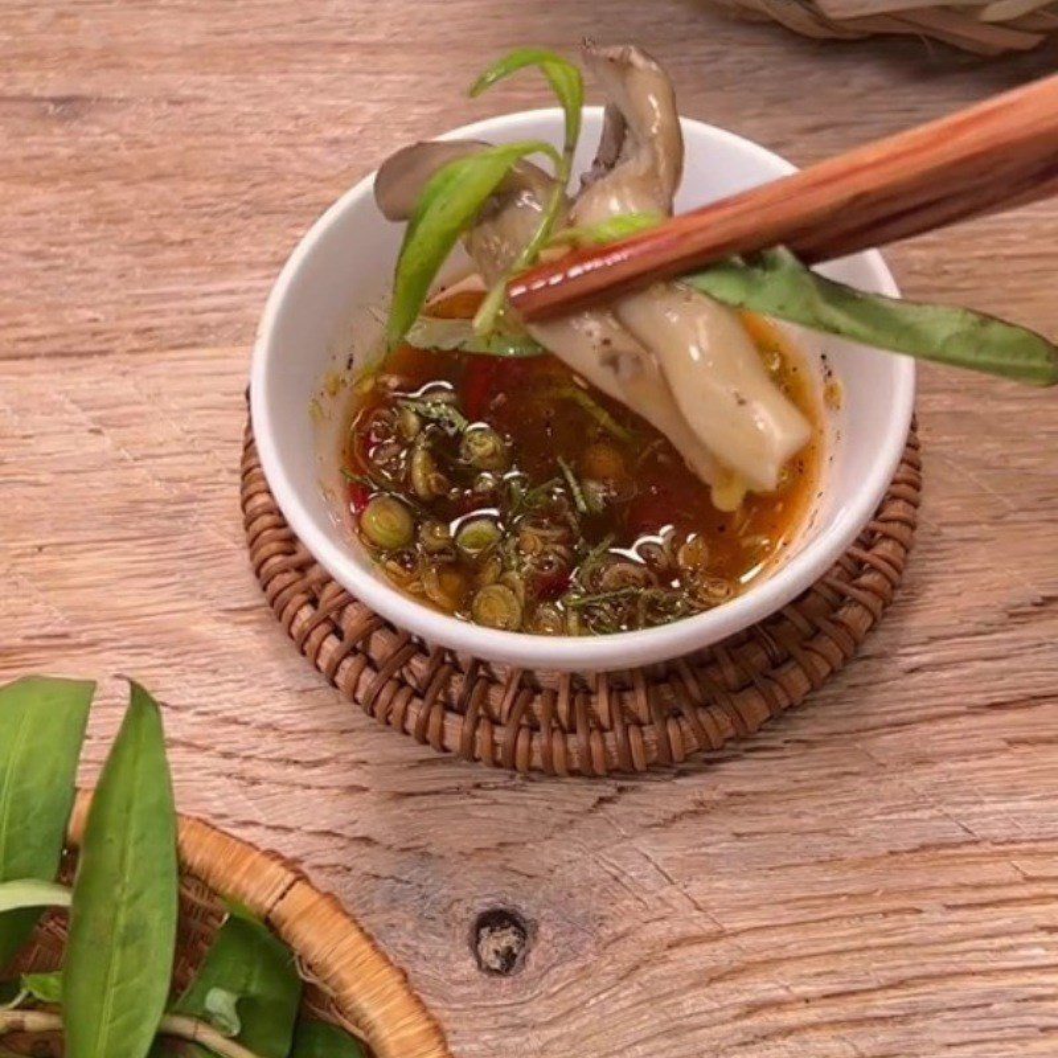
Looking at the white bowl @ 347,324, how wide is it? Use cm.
10
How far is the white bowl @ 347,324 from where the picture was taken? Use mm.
346
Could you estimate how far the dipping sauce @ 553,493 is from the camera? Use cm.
34
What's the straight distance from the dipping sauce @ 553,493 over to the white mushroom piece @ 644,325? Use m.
0.05
